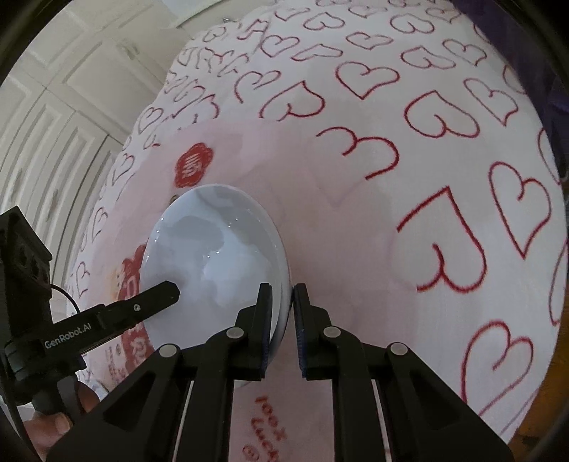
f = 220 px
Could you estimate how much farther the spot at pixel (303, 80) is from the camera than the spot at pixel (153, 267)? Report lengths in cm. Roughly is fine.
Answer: 11
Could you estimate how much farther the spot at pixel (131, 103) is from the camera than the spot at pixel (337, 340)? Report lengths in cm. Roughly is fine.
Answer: 66
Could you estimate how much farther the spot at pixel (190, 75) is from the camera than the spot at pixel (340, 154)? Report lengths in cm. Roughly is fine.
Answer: 25
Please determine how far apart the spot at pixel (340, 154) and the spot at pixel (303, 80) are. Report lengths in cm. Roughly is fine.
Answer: 16
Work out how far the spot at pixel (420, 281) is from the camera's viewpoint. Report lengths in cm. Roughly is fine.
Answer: 14
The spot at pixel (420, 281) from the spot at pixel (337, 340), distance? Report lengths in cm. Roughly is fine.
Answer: 11
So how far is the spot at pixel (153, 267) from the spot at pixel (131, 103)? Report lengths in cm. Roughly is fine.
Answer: 107
